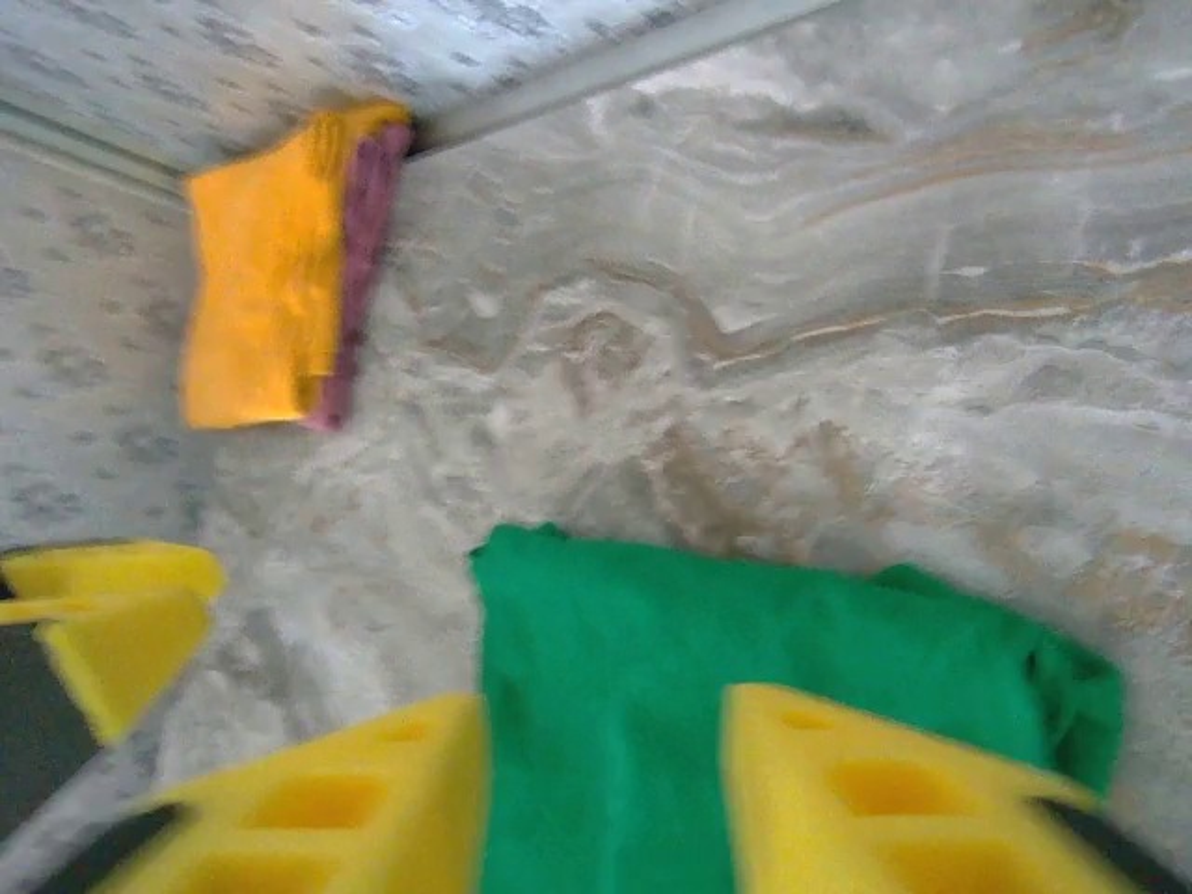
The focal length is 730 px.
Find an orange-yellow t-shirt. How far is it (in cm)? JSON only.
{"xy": [270, 261], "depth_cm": 48.8}
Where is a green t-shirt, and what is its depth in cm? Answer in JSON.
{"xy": [680, 643], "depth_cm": 23.4}
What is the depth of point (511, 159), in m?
0.40
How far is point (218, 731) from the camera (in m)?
0.53
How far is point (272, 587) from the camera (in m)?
0.51
